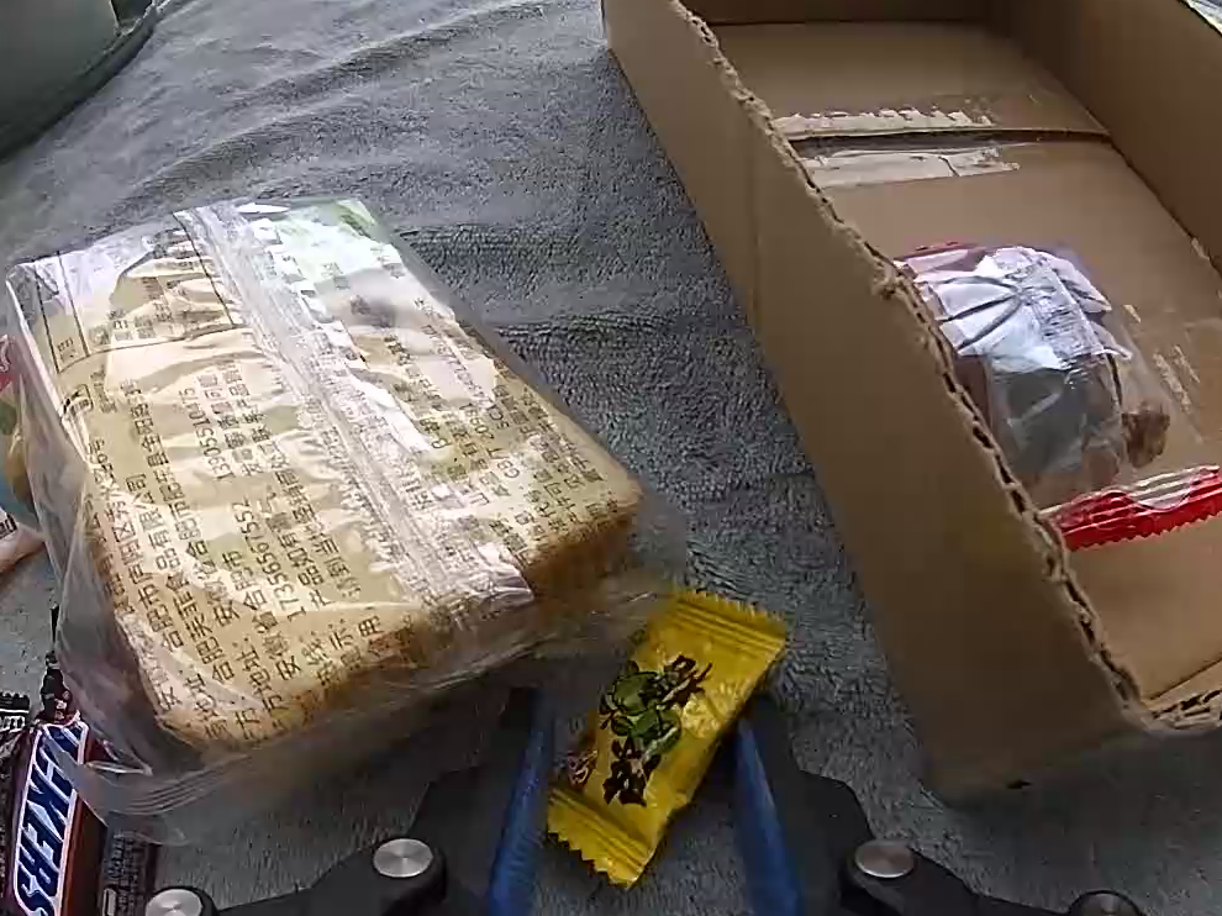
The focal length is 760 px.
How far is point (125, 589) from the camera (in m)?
0.078
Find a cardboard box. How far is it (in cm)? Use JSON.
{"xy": [870, 68], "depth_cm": 20.7}
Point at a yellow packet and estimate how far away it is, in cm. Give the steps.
Position in the image: (637, 764)
Edge pixels: (581, 854), (735, 602)
Span in the image = √((735 - 581)² + (854 - 602)²) = 295 px
Actual span ≈ 4.8 cm
Distance = focal length · actual span / span in the image = 760 · 4.8 / 295 = 12.4 cm
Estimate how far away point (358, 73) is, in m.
0.223
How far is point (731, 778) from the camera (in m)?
0.120
